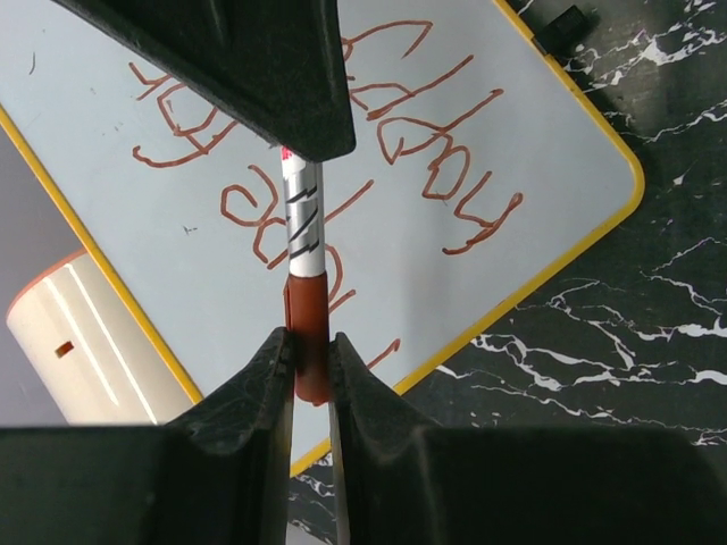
(1) Compute the depth of the point at (451, 149) in camera coordinates.
[A] 28.2 centimeters
[B] 43.5 centimeters
Solution: [A] 28.2 centimeters
(2) Compute the depth of the point at (357, 64) in camera coordinates.
[A] 9.3 centimeters
[B] 28.2 centimeters
[C] 49.1 centimeters
[D] 16.2 centimeters
Solution: [B] 28.2 centimeters
(3) Compute the depth of the point at (153, 128) in camera coordinates.
[A] 17.6 centimeters
[B] 11.9 centimeters
[C] 26.1 centimeters
[D] 38.7 centimeters
Solution: [C] 26.1 centimeters
(4) Compute the depth of the point at (274, 166) in camera coordinates.
[A] 26.7 centimeters
[B] 55.3 centimeters
Solution: [A] 26.7 centimeters
(5) Compute the depth of the point at (257, 315) in camera coordinates.
[A] 41.0 centimeters
[B] 25.4 centimeters
Solution: [B] 25.4 centimeters
(6) Compute the depth of the point at (65, 148) in camera coordinates.
[A] 25.4 centimeters
[B] 52.1 centimeters
[C] 106.9 centimeters
[D] 219.4 centimeters
Solution: [A] 25.4 centimeters
(7) Find the depth of the point at (561, 399).
[A] 24.1 centimeters
[B] 8.6 centimeters
[C] 14.4 centimeters
[D] 40.3 centimeters
Solution: [D] 40.3 centimeters
